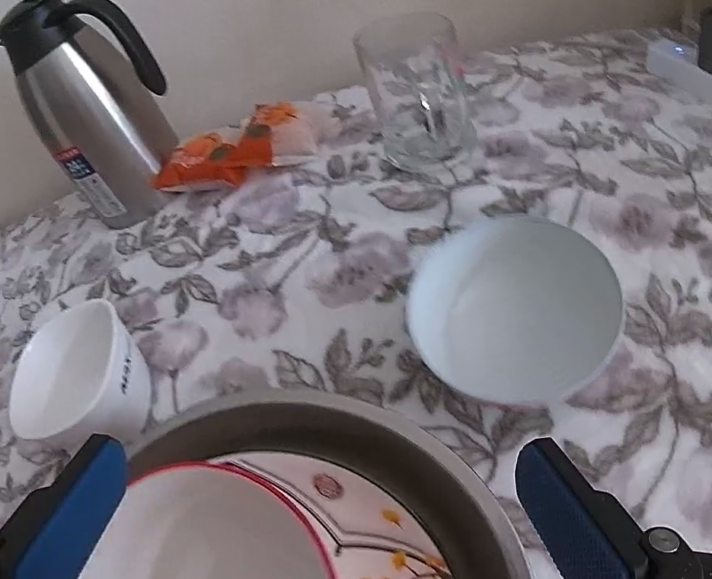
In this image, the depth of the metal basin located at 506,533 is roughly 15.6 centimeters.
In this image, the depth of the surface at 514,293 is roughly 25.7 centimeters.
In this image, the depth of the surface at 234,35 is roughly 47.5 centimeters.
In this image, the depth of the surface at 573,310 is roughly 23.7 centimeters.
In this image, the depth of the surface at 675,310 is roughly 24.4 centimeters.
